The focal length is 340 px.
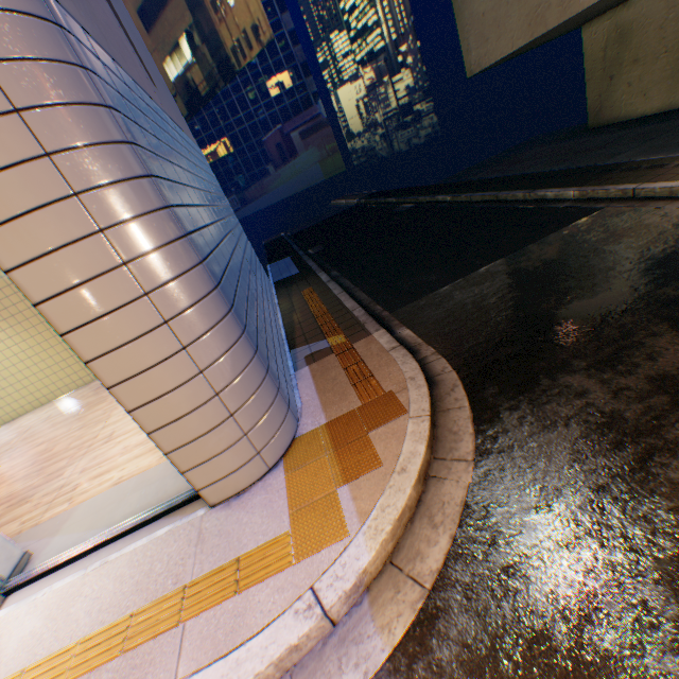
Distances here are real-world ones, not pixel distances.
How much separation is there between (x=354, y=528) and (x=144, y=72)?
803 cm

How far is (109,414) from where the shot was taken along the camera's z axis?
24.2ft

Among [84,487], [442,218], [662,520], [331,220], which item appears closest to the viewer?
[662,520]

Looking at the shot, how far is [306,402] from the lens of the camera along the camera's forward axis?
4.70 metres

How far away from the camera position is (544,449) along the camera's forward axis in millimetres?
2971

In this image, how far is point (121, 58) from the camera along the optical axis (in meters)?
4.46

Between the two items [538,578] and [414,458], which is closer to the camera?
[538,578]

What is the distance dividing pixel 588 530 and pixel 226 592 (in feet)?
9.11

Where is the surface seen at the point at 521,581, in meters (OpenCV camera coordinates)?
(1.20, 1.61, 2.25)

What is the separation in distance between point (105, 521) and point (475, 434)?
4.54 metres

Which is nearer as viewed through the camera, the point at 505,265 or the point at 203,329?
the point at 203,329

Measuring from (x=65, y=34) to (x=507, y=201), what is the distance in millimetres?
10207

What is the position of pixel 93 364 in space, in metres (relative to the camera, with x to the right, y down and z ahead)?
(-2.05, 0.21, 2.84)

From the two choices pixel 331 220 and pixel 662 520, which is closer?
pixel 662 520

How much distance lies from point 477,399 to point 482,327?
1537 millimetres

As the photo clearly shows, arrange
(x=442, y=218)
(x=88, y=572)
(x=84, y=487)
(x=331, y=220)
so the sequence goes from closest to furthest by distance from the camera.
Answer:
(x=88, y=572), (x=84, y=487), (x=442, y=218), (x=331, y=220)

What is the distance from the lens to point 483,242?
25.8 feet

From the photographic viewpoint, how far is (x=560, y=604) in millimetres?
2078

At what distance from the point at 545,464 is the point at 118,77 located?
5.63 m

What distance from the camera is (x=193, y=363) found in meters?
3.14

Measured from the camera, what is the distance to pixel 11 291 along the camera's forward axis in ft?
29.2

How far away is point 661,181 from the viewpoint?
6.27 metres

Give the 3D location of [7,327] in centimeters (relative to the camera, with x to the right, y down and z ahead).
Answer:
(-898, -33, 920)
